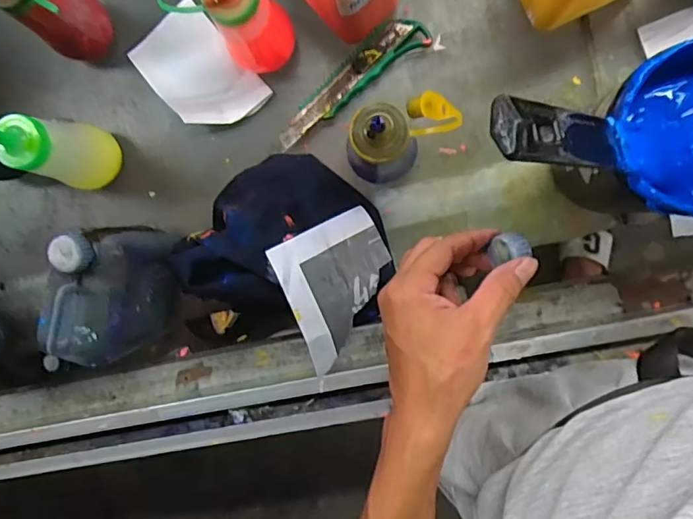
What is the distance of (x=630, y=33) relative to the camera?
1.553 feet

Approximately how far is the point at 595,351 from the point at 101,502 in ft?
4.515

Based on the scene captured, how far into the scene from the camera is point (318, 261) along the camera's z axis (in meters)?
0.471

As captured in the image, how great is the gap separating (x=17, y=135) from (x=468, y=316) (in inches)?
14.60

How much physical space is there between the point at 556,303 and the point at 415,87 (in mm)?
245

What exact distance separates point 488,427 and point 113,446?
38.6 centimetres

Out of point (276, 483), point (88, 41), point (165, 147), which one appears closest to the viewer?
point (88, 41)

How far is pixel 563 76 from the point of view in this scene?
484 millimetres

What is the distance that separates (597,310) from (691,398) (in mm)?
182

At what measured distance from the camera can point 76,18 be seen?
450mm

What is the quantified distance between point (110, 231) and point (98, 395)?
0.720 ft

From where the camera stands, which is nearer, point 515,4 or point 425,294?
point 425,294

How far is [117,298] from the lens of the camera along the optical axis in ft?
1.297

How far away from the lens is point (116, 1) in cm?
49.9

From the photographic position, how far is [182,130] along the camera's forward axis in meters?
0.508

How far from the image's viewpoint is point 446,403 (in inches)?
12.71

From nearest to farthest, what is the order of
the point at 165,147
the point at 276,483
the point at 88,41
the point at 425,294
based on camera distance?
the point at 425,294 < the point at 88,41 < the point at 165,147 < the point at 276,483

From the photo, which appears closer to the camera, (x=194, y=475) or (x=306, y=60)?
(x=306, y=60)

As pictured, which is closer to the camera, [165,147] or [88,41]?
[88,41]

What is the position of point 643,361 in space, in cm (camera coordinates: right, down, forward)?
(21.2, 7.4, 38.5)

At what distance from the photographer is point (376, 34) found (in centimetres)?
48.3

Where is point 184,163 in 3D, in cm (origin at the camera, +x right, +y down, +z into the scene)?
(-16.5, -9.8, 51.7)

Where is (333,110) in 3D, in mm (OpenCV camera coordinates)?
(-12, -141, 488)
